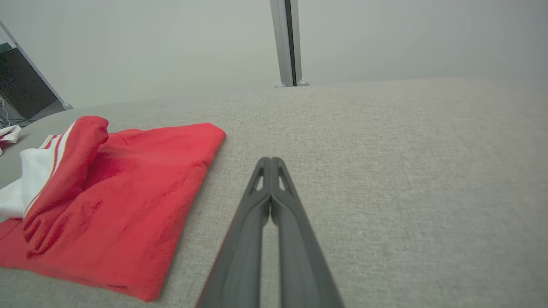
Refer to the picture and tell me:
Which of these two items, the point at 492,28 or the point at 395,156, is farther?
the point at 492,28

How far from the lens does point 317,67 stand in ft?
1.995

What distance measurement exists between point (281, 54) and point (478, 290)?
606mm

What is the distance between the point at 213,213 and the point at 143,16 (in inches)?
26.50

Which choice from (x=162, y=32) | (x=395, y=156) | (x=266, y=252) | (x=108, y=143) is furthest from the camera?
(x=162, y=32)

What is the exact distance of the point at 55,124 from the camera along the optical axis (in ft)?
1.294

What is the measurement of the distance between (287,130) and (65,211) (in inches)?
8.06

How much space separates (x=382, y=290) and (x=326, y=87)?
288mm

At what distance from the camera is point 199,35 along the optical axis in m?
0.588

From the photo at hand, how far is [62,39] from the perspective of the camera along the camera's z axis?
0.662 m

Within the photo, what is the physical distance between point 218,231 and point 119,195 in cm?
8.4

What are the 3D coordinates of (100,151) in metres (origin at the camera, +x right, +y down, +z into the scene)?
(-0.168, 0.000, 0.199)

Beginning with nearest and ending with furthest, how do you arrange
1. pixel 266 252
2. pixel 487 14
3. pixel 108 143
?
pixel 266 252
pixel 108 143
pixel 487 14

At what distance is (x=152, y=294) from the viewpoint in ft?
0.405

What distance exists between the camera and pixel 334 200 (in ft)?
0.524

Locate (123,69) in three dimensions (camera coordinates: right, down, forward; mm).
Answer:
(-513, -280, 704)

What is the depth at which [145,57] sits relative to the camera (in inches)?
25.90

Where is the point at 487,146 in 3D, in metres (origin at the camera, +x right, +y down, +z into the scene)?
(0.192, -0.004, 0.179)

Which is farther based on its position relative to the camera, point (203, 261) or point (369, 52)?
point (369, 52)

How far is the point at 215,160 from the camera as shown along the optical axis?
21.5 cm

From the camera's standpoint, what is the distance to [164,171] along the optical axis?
178 mm

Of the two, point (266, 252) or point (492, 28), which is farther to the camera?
point (492, 28)

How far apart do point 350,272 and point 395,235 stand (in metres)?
0.039
